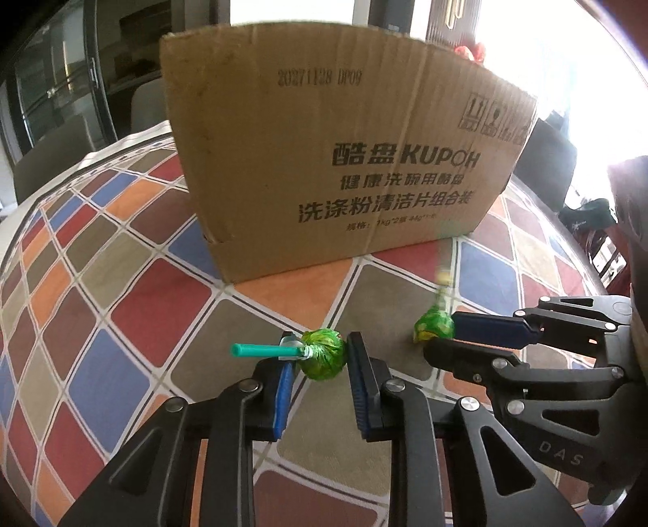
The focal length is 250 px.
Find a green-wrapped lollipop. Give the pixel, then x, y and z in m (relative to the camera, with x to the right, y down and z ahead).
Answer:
(323, 360), at (0.001, 0.038, 0.108)

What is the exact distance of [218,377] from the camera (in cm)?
12.6

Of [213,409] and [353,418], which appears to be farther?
[353,418]

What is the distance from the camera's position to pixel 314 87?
7.3 cm

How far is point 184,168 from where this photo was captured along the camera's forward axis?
0.280ft

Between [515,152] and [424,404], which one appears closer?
[424,404]

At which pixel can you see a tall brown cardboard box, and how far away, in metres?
(344,162), 0.108 metres

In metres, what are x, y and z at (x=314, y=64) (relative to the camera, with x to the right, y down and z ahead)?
(-0.002, -0.075, 0.065)

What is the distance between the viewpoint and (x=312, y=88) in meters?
0.074

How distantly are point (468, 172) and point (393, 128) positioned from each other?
7.5cm

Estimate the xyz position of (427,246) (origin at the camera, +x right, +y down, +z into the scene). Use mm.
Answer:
(89, -24, 196)

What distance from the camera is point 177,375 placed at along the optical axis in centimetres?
12.3

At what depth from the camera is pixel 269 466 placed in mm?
99

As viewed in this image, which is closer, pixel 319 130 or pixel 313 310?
pixel 319 130

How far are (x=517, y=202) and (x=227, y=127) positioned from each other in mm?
385

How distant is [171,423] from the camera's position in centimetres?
5.5

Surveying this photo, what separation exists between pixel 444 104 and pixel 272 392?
14.5 cm

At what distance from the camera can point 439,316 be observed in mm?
131

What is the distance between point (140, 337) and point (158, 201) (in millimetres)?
155
